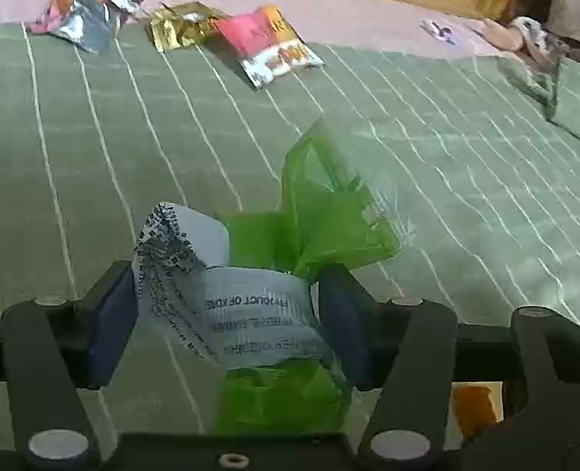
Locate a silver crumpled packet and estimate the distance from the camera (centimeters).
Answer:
[89, 14], 32.2 centimeters

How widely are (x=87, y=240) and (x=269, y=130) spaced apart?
14.5 centimetres

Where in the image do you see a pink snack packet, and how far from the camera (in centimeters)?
(272, 45), 37.4 centimeters

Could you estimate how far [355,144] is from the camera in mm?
360

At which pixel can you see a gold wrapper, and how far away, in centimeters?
(183, 26), 37.7 centimeters

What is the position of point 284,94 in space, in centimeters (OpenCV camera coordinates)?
(-0.3, -9.1, 37.6)

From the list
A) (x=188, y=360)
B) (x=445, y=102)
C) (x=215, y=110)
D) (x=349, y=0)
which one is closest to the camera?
(x=188, y=360)

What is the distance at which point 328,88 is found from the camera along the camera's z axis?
1.318 feet

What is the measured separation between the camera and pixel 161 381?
205mm

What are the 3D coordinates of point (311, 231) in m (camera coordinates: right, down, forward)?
(0.006, -0.001, 0.155)

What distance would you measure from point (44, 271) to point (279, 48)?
23.0 cm

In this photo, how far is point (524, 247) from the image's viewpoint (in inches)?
13.83

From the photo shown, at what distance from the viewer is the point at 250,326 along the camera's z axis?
0.134m

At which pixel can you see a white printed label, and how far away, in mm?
(237, 307), 134 mm

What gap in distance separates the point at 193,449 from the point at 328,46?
43.0 cm

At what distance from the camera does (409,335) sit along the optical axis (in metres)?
0.093

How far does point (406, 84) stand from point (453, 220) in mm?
161

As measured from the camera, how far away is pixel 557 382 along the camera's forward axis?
72 mm

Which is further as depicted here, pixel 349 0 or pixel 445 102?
pixel 349 0

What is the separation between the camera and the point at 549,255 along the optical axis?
35.4 cm

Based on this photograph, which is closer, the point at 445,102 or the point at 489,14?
the point at 445,102
